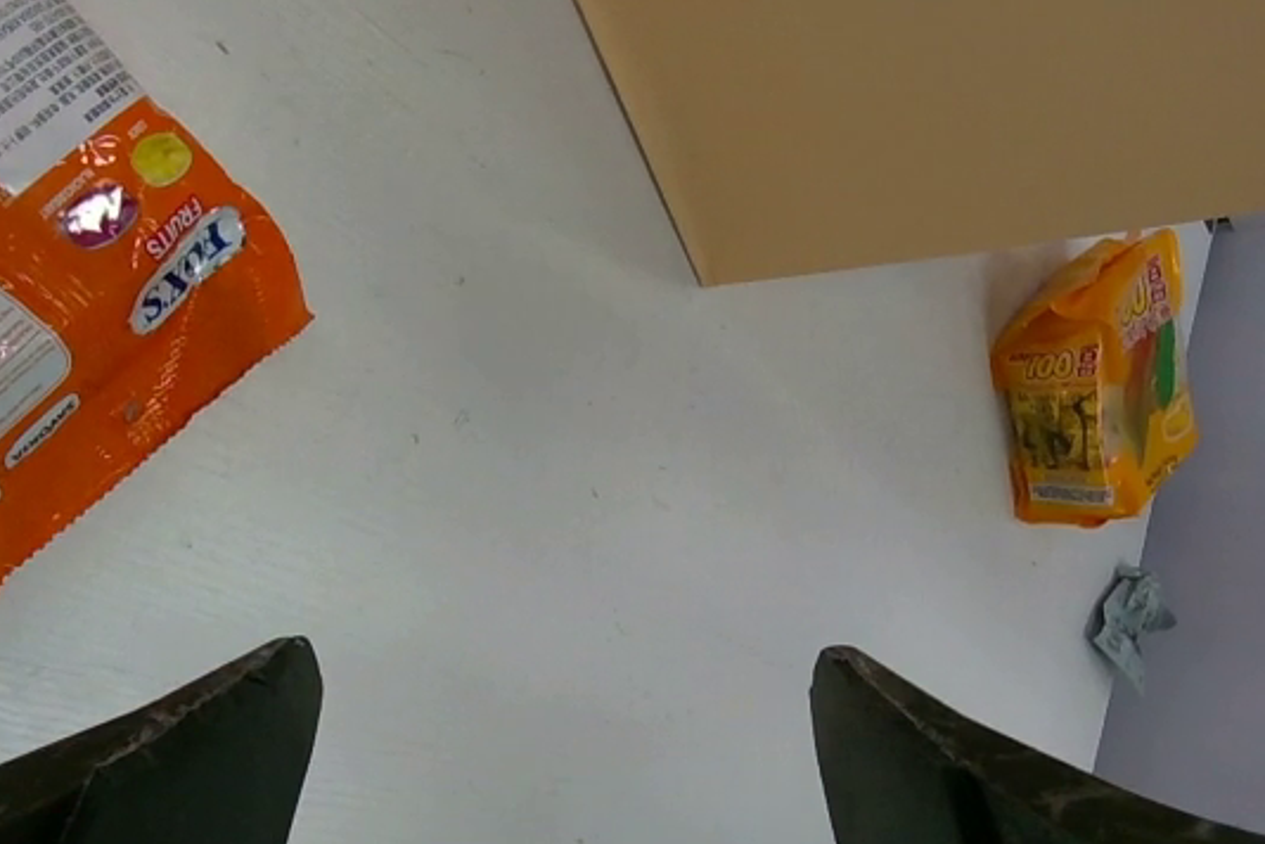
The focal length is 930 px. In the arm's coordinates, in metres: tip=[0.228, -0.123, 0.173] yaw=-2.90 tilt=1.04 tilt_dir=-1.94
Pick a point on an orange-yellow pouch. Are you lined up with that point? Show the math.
Orange-yellow pouch: at (72, 280)
Where the gripper would land if lowered vertically: (190, 576)
Gap right in the picture ≈ -0.036 m
Gap up in the picture ≈ 0.073 m
Picture right, in the arm's axes = (cos(yaw), sin(yaw)) = (cos(-2.90), sin(-2.90)) = (-0.971, -0.239)
Picture up, in the arm's axes = (-sin(yaw), cos(yaw)) = (0.239, -0.971)
Move = gap right · picture right + gap up · picture up = -0.036 · (-0.971, -0.239) + 0.073 · (0.239, -0.971) = (0.052, -0.062) m
New position = tip + move = (0.228, -0.123) + (0.052, -0.062) = (0.280, -0.185) m
Length of the move = √(0.052² + (-0.062)²) = 0.081 m
Lined up (within 0.02 m)? 0.081 ≥ 0.02, so no
